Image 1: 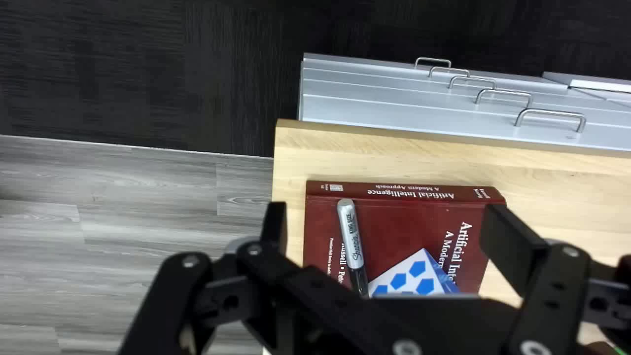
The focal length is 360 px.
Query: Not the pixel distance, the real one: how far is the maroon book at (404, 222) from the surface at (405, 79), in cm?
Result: Approximately 50.9 centimeters
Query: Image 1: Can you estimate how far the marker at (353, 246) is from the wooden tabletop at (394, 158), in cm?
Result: Approximately 11.8 centimeters
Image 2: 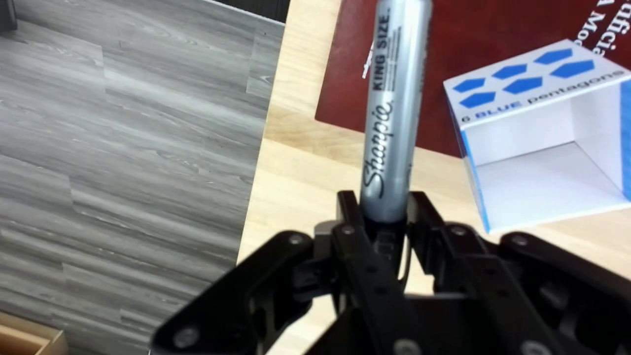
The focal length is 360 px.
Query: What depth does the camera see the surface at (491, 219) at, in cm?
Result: Approximately 27.3 centimeters
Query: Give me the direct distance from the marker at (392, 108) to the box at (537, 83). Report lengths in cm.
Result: Approximately 14.4 centimeters
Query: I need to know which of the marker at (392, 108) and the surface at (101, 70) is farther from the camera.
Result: The surface at (101, 70)
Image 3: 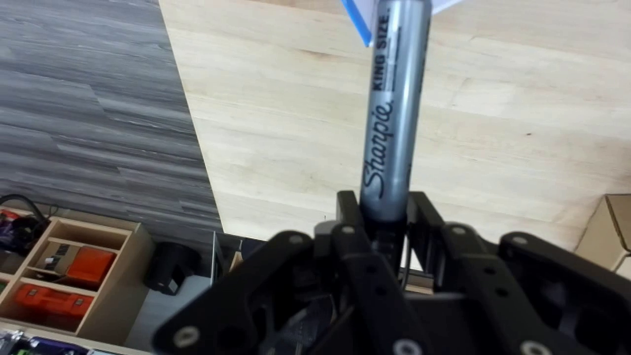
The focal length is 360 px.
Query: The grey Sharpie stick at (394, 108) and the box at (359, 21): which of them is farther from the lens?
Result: The box
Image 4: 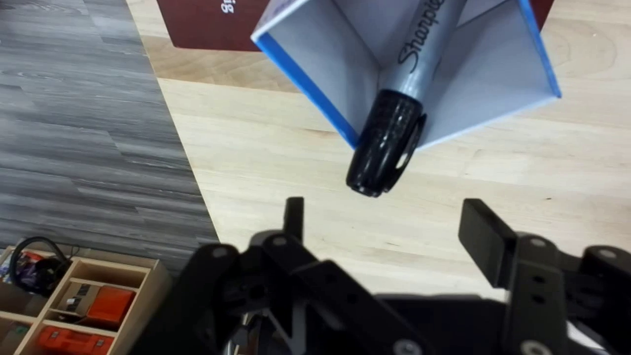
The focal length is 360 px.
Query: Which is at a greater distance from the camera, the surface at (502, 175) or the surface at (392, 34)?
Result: The surface at (502, 175)
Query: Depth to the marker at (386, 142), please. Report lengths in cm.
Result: Approximately 17.6 centimeters
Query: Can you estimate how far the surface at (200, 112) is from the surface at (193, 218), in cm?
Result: Approximately 213.5 centimeters
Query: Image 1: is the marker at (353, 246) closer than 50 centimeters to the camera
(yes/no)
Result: Yes
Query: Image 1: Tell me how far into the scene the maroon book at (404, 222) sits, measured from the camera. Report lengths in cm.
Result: Approximately 44.0 centimeters
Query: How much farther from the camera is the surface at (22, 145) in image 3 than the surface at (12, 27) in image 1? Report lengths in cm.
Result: 122.3 centimeters
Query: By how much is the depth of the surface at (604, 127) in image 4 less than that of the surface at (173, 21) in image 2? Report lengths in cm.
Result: 91.0 centimeters
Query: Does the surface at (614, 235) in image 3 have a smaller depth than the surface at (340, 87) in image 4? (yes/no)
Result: No
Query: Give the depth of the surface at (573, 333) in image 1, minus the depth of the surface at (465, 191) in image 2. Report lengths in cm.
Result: -32.1 centimeters
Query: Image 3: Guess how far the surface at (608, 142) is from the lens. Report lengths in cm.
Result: Approximately 38.6 centimeters
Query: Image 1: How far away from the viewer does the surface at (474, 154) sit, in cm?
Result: Approximately 44.6 centimeters
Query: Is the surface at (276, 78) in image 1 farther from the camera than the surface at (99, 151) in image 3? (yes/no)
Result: No
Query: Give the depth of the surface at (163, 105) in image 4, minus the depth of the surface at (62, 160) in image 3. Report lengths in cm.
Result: -79.7 centimeters
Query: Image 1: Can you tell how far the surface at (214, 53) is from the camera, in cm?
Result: Approximately 117.6 centimeters
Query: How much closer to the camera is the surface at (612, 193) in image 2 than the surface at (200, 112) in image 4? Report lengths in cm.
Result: 12.2 centimeters
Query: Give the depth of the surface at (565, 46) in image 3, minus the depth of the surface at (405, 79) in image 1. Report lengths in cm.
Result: -53.4 centimeters
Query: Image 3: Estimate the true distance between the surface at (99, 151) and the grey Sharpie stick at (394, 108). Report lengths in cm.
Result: Approximately 253.0 centimeters
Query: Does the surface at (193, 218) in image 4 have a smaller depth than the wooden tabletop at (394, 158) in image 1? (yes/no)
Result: No
